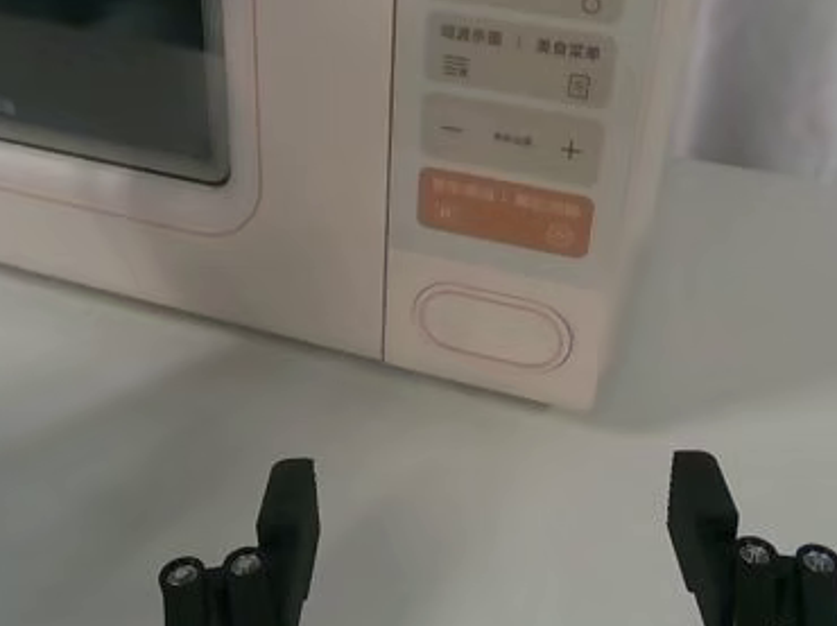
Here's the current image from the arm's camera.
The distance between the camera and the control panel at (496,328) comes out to three hundred fourteen millimetres.
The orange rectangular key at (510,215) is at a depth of two hundred ninety-two millimetres.
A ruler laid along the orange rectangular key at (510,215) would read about fifty-seven millimetres.
